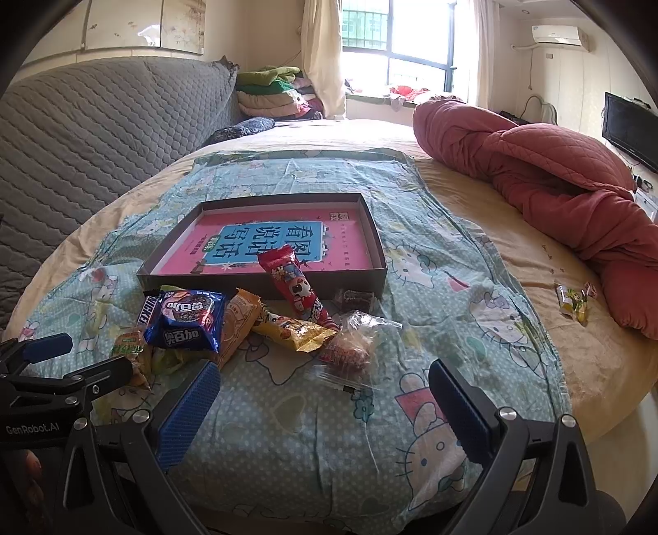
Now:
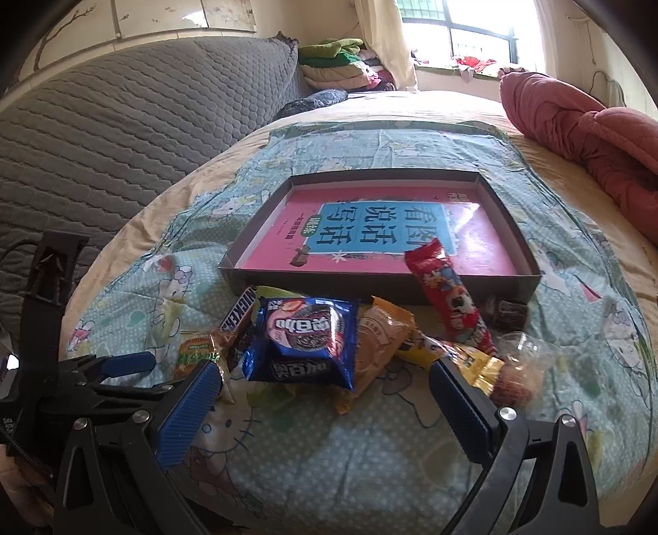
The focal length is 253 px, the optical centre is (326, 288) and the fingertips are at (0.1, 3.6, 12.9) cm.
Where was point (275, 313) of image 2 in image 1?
[168, 299]
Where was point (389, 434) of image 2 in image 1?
[249, 389]
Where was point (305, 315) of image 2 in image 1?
[188, 300]
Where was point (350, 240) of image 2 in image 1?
[238, 254]
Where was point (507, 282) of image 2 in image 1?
[353, 276]
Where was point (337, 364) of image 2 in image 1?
[204, 331]
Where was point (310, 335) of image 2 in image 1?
[189, 312]
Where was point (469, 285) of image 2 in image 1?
[315, 279]
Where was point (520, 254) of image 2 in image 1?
[377, 256]
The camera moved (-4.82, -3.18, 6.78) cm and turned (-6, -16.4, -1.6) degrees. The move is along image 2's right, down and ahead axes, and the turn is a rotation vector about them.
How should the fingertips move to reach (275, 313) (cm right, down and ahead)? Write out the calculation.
Match in image 1: (168, 299)
Lens distortion: large, but it mostly cancels out here
Corrected for the turn = (168, 299) rotated by (6, 16.4, 1.6) degrees = (255, 270)
Shift in y = 270 - 313 = -43 px
Pixels from centre = 270 - 288 = -18 px
Depth = (focal length * move down - pixels from centre * move ahead) / shift = (253 * (-3.18) - (-18) * 6.78) / (-43) = (-804.54 - (-122.04)) / (-43) = -682.5 / (-43) = 15.9 cm
Right of the camera = (x - centre x) * depth / focal length = (275 - 326) * 15.9 / 253 = -3.2 cm
Down from the camera = (y - centre y) * depth / focal length = (313 - 288) * 15.9 / 253 = 1.6 cm
From the fingertips = (right, down, depth) - fingertips = (-3.2, 1.6, 15.9) - (0.1, 3.6, 12.9) = (-3.3, -2.0, 3.0) cm
Is that point where the fingertips would close? no
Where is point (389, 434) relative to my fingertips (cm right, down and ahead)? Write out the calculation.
Match in image 1: (249, 389)
Lens distortion: too large to triangulate
Depth ≈ 13.7 cm
Right of the camera ≈ 4.0 cm
Down from the camera ≈ 9.2 cm
From the fingertips = (right, down, depth) - fingertips = (4.0, 9.2, 13.7) - (0.1, 3.6, 12.9) = (3.9, 5.6, 0.8) cm
Is that point where the fingertips would close? no
